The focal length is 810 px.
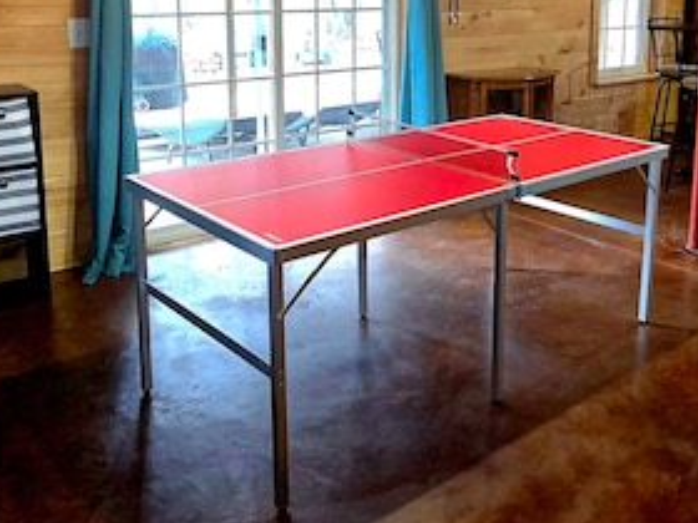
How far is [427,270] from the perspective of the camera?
407 centimetres

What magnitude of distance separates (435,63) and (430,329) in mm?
2065

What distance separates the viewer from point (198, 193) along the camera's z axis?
2.62 metres

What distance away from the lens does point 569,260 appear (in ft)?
13.6

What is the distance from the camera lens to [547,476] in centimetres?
245

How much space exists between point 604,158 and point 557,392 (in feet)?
2.87

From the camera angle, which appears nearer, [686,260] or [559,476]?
[559,476]

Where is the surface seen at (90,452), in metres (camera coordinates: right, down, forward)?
(-0.77, 0.56, 2.69)

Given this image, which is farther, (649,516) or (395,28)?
(395,28)

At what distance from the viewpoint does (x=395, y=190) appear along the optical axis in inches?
103

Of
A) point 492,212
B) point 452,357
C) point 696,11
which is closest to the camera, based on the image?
point 492,212

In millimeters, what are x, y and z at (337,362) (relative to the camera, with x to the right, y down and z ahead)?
(-31, 366, 3180)

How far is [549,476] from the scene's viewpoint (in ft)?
8.04

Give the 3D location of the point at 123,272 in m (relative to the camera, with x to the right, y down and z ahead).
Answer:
(-1.07, 0.03, 4.10)

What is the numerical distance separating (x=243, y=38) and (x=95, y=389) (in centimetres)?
212

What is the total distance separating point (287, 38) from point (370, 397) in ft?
7.90

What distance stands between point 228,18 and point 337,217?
2325 millimetres

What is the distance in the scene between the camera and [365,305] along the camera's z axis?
3.55 meters

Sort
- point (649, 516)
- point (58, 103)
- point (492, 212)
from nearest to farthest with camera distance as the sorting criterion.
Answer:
point (649, 516) → point (492, 212) → point (58, 103)

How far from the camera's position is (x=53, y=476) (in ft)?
8.45

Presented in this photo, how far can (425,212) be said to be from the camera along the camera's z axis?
2.39 meters

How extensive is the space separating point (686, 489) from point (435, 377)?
97cm

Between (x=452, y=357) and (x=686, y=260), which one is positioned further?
(x=686, y=260)
